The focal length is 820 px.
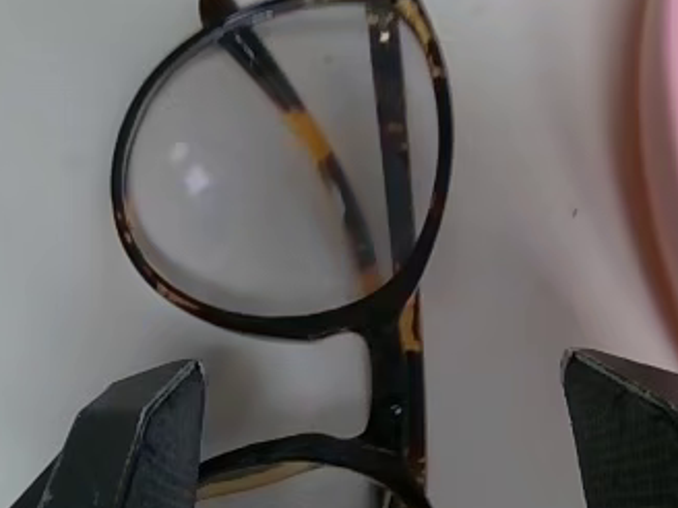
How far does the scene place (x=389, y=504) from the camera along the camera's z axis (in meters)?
0.119

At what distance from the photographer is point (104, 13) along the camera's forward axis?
12.8cm

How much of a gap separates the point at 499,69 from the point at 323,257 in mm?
51

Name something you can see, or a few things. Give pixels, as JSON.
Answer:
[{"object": "thin dark-rimmed glasses", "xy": [286, 261]}]

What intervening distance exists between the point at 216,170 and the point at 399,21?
0.045 metres

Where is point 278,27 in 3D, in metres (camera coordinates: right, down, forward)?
(-0.010, -0.037, 0.138)

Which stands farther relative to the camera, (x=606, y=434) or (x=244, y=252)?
(x=244, y=252)

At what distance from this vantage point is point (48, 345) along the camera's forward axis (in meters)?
0.109

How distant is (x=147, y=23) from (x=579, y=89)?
7.9 cm

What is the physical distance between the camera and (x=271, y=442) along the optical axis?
0.381 feet

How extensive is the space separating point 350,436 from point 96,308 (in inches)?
1.63

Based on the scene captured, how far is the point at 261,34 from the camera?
13.6cm

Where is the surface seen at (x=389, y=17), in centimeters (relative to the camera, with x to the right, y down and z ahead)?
(0.9, -4.0, 14.6)

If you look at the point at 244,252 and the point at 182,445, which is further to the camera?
the point at 244,252

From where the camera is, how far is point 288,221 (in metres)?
0.128

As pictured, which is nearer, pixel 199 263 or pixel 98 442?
pixel 98 442

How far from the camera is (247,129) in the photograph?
131 mm

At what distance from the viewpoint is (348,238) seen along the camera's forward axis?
13.1cm
